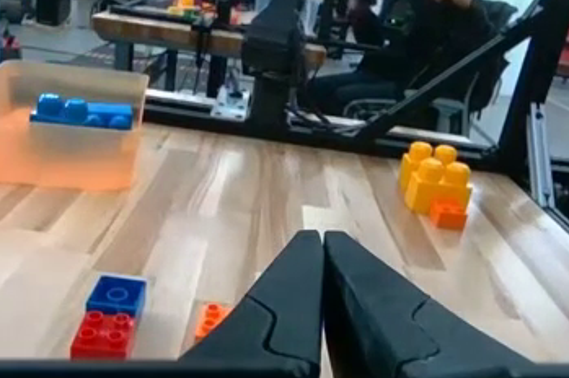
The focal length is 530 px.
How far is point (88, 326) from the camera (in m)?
0.320
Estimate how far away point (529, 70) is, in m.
0.737
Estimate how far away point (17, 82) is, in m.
0.710
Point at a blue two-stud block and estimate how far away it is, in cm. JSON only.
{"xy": [105, 111], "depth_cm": 63.1}
